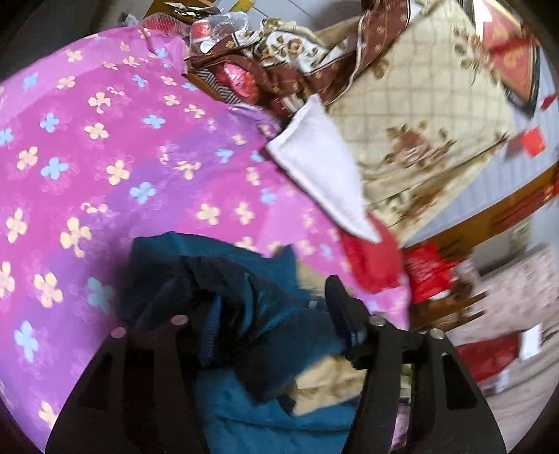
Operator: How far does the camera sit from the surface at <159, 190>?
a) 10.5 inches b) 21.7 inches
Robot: a
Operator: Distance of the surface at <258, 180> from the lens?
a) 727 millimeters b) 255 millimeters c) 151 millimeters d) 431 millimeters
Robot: d
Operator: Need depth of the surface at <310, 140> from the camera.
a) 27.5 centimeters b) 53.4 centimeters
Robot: b
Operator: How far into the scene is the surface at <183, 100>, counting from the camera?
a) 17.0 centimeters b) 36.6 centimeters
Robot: b
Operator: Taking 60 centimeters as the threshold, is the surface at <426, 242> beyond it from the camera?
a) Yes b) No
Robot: a
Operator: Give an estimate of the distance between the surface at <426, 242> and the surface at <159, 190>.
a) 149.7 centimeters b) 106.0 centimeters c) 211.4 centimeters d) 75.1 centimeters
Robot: a
